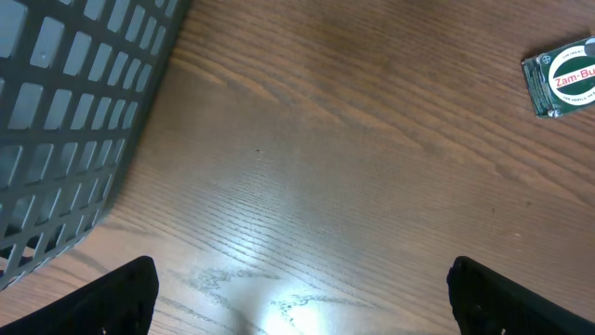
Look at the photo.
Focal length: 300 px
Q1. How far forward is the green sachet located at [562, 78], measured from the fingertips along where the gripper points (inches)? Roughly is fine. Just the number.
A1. 9

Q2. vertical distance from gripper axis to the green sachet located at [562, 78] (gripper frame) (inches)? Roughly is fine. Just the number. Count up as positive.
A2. 1

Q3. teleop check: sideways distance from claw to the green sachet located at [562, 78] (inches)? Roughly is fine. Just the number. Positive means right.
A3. 10

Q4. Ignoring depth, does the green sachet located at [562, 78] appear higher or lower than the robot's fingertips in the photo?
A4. higher

